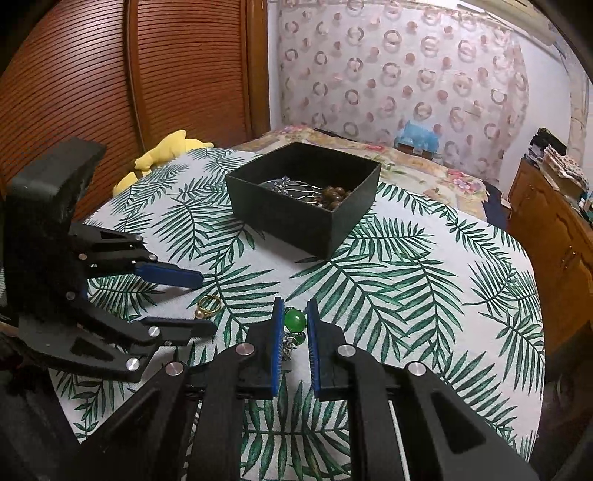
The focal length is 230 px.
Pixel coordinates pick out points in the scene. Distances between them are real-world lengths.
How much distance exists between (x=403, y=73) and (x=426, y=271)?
6.544 ft

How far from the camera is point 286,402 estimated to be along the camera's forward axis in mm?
125

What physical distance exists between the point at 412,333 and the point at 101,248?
259 mm

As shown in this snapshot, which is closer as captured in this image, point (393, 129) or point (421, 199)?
point (421, 199)

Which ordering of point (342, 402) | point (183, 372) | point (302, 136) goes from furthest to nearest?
point (302, 136) → point (342, 402) → point (183, 372)

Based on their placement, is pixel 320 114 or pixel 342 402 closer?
pixel 342 402

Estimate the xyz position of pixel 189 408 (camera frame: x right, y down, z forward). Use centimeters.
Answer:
(-3.8, 5.7, 6.0)

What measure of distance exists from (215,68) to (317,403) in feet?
4.495

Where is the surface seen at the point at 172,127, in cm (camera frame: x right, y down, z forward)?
(-57.9, -58.0, 85.5)

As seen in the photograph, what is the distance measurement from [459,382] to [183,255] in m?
0.283

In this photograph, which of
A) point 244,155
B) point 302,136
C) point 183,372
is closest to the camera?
point 183,372

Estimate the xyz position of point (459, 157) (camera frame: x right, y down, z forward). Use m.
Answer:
(1.405, -0.795, 1.462)

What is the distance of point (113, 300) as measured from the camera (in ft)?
0.584

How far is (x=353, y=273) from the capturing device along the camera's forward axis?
0.201 m

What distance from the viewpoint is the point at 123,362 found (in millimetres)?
83

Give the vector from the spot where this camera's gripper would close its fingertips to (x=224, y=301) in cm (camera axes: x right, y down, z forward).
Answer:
(-6.1, 0.7, 5.5)

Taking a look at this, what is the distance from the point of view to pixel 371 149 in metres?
1.216

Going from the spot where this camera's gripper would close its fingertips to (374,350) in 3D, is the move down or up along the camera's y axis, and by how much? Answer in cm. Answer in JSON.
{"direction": "down", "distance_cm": 3.7}

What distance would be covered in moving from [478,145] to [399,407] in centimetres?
214.1

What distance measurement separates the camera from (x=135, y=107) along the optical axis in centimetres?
63.8

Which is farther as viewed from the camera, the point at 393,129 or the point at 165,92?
the point at 393,129

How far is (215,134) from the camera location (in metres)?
1.103

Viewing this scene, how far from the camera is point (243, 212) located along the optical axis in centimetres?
24.6

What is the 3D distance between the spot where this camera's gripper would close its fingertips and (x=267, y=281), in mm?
74

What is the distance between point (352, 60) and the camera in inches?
55.87

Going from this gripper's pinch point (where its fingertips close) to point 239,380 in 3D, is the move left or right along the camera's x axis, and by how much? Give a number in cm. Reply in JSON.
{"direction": "left", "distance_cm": 2.0}

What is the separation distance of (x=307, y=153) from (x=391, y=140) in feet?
6.197
